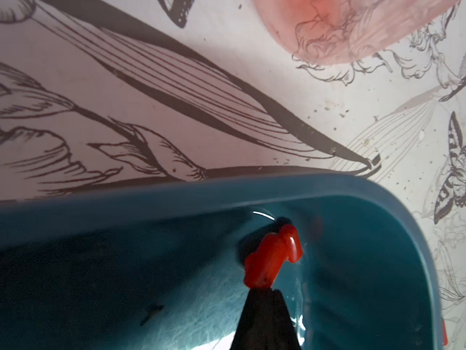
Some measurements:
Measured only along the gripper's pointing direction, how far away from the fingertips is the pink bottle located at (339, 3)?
10.1 cm

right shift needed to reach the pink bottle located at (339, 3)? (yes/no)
Yes

